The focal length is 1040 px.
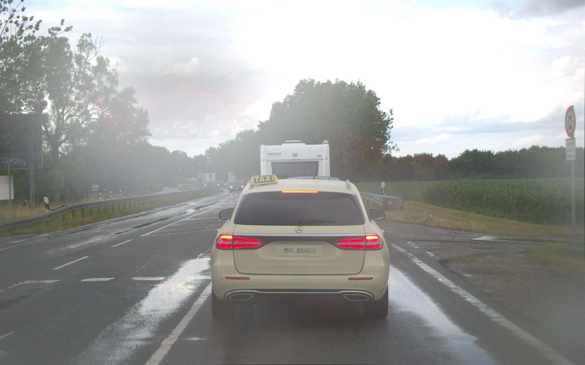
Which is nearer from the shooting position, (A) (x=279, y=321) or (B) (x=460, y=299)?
(A) (x=279, y=321)

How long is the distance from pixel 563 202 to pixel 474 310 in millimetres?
30033

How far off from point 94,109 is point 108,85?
3.80 meters

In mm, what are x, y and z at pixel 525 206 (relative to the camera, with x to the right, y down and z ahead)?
(10803, 1255, 48039)

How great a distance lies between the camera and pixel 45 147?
52026 millimetres

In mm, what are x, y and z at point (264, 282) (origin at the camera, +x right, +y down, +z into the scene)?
(-243, 975, 9870)

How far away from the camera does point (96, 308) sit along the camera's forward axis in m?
11.8

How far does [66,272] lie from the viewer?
17143 mm

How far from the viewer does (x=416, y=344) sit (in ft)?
30.6

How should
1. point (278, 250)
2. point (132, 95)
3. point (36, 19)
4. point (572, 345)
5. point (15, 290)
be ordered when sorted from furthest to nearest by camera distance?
point (132, 95), point (36, 19), point (15, 290), point (278, 250), point (572, 345)

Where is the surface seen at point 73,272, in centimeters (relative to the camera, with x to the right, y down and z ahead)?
(-355, 152, 1710)

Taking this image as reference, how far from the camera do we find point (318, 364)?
26.7 ft

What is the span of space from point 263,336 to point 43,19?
41982 millimetres

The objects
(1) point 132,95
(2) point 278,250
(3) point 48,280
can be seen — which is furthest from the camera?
(1) point 132,95

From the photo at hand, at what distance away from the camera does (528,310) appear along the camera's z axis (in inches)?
481

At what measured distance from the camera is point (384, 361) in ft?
27.1

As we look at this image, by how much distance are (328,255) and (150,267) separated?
26.6 ft

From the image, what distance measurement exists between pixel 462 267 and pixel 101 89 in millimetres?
47099

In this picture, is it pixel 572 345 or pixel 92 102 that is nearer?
pixel 572 345

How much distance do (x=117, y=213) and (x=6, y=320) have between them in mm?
41190

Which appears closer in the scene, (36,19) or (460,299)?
(460,299)

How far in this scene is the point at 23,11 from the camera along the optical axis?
48061 millimetres

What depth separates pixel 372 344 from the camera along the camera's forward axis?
9.33 metres
